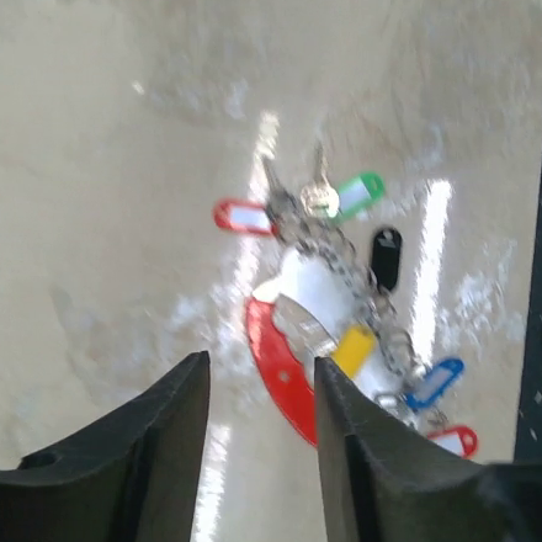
Input: Which way should someone move the thin blue tag so it appears centred left-to-right in the photo, with the camera unchanged?
Output: left
Input: With respect to the picture, does the red-tagged key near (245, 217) head down or up to reach the thin blue tag?
Output: down
Input: Could you check if the thin blue tag is to the left or right of the red-tagged key in this image?
Output: right
Input: Would the robot find the red-tagged key too wide for its fingers, which open to 3.5 cm?
Output: Nope
